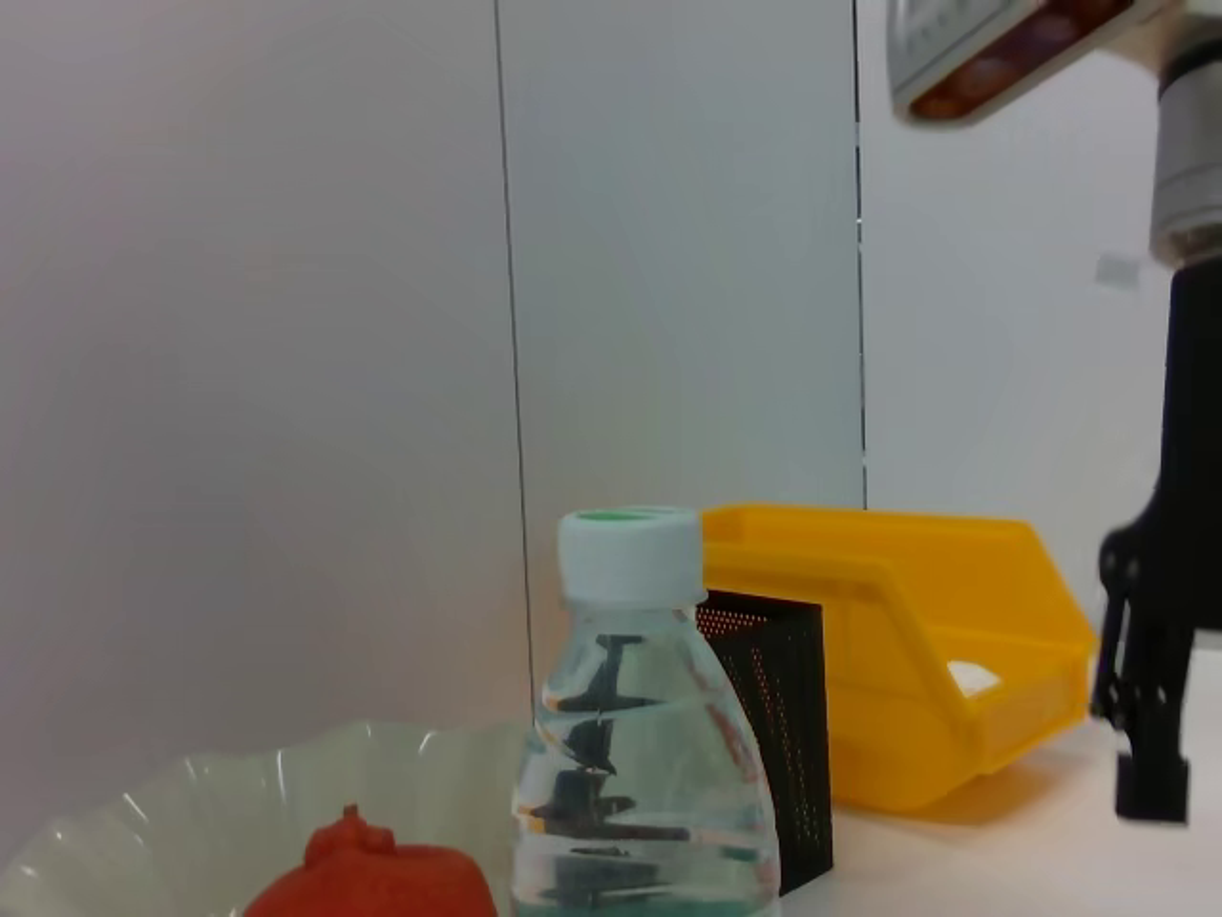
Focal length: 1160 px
Prompt: Would the fruit plate at (188, 845) be left of centre in a horizontally flipped copy of this image?
A: no
B: yes
Response: A

Prompt: If every pixel's y were replaced by height minus y, which side would the fruit plate at (188, 845) land on, left or right?
A: right
B: left
Response: B

